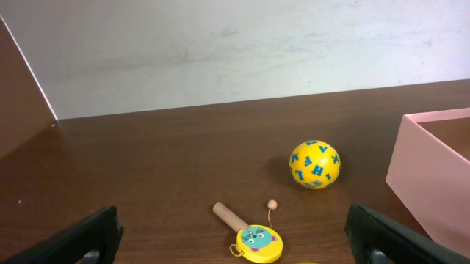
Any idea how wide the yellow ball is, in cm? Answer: ~6.7 centimeters
